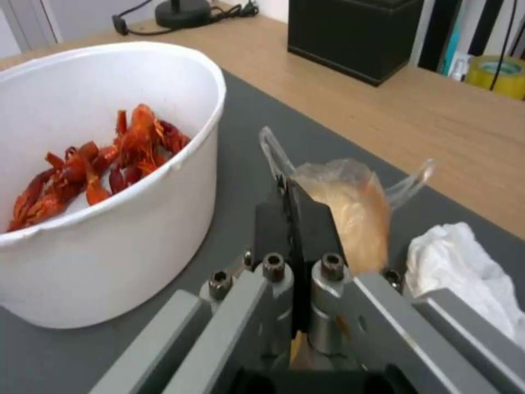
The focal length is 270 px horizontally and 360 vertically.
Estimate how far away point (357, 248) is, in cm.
18.1
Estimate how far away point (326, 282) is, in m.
0.089
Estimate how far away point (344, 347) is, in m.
0.092
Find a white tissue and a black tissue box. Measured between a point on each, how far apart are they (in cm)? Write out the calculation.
White tissue: at (447, 259), depth ≈ 18.4 cm
Black tissue box: at (361, 39), depth ≈ 41.9 cm
Difference in the image plane ≈ 21.9 cm
Depth difference = 41.9 − 18.4 = 23.5 cm
Straight-line distance = √(difference in the image plane² + depth difference²) = √(21.9² + 23.5²) = 32.1 cm
